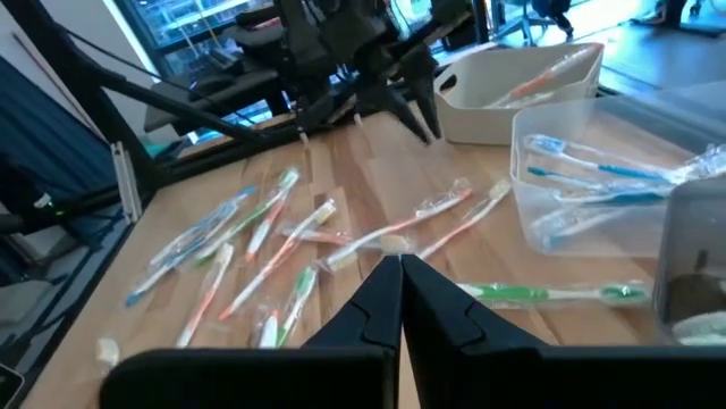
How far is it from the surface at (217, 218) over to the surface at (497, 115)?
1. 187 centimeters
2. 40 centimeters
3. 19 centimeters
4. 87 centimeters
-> 2. 40 centimeters
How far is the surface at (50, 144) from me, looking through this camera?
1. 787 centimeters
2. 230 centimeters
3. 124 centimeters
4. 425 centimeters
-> 2. 230 centimeters
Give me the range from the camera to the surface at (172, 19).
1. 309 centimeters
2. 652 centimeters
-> 1. 309 centimeters
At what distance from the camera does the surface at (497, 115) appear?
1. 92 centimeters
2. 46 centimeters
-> 2. 46 centimeters
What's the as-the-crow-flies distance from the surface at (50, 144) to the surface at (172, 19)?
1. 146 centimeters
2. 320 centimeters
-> 1. 146 centimeters
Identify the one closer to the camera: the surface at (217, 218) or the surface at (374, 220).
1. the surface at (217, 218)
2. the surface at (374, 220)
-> 2. the surface at (374, 220)
